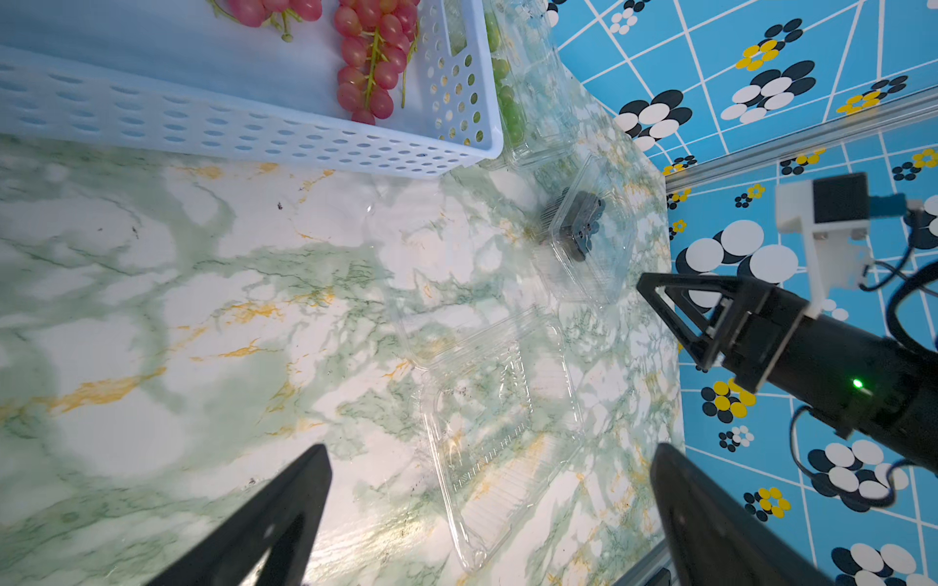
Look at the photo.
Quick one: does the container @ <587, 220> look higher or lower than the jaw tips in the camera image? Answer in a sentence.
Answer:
In the camera image, the container @ <587, 220> appears higher than the jaw tips.
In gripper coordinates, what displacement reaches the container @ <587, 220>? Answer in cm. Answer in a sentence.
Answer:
It's 13.2 cm right, 4.4 cm down and 34.5 cm forward in the gripper's frame.
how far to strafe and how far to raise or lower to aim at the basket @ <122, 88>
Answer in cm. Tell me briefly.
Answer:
About 13.6 cm left and 9.1 cm up.
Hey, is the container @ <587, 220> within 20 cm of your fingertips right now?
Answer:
no
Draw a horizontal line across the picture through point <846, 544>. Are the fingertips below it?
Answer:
No.
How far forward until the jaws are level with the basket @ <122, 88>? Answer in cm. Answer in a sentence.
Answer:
The basket @ <122, 88> is 7.6 cm ahead.
